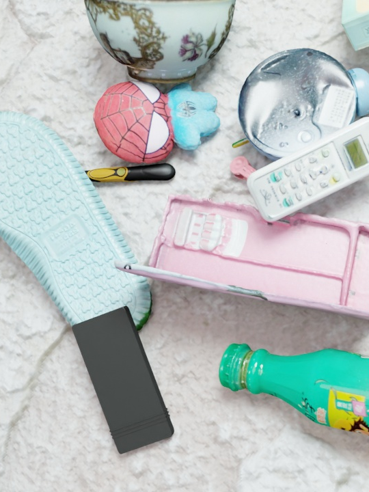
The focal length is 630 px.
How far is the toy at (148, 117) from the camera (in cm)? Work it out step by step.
Opposite edges: (93, 120), (219, 120)
Actual size parallel to the image plane ≈ 13.3 cm
Size in the image = 219 - 93 = 126 px
Distance from the camera = focal length × actual size / size in the image = 630 × 13.3 / 126 = 66.5 cm
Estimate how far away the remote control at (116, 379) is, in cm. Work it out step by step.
Opposite edges: (99, 315), (148, 445)
Actual size parallel to the image plane ≈ 13.4 cm
Size in the image = √((148 - 99)² + (445 - 315)²) = 139 px
Distance from the camera = focal length × actual size / size in the image = 630 × 13.4 / 139 = 60.7 cm
